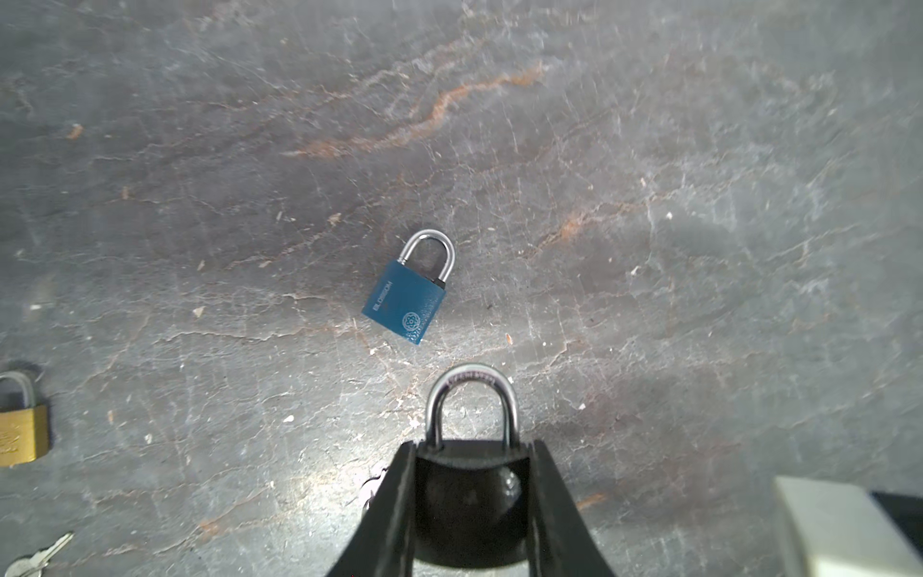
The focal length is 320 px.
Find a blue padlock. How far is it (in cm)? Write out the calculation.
Pixel: (405, 299)
Endpoints: (388, 265), (443, 296)
Span in the image = √((443 - 388)² + (296 - 265)²) = 63 px
Real span ≈ 3.6 cm
Distance from the camera = focal length · real span / span in the image = 320 · 3.6 / 63 = 18.3 cm
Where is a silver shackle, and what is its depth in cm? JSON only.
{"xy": [428, 233], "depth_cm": 19.6}
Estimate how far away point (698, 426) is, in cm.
23.0
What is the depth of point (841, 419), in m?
0.250
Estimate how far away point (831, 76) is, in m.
0.265
